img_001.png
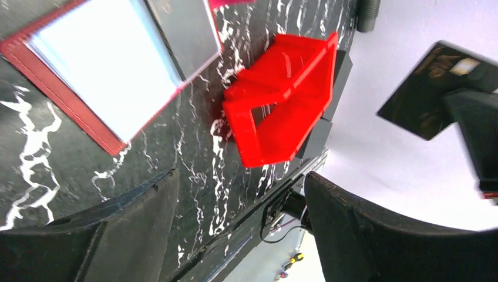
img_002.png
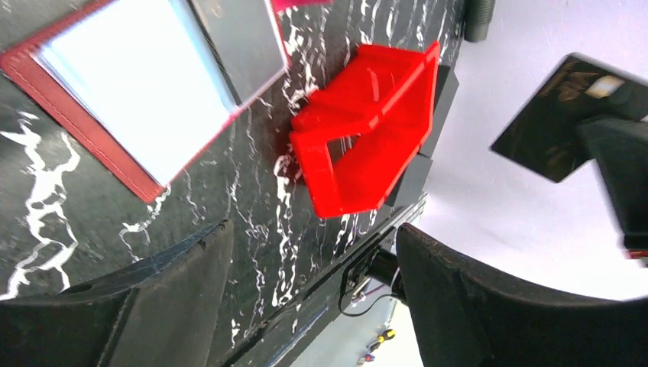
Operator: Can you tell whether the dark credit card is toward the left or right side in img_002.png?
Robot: Right
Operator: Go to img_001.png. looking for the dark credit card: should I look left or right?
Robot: Right
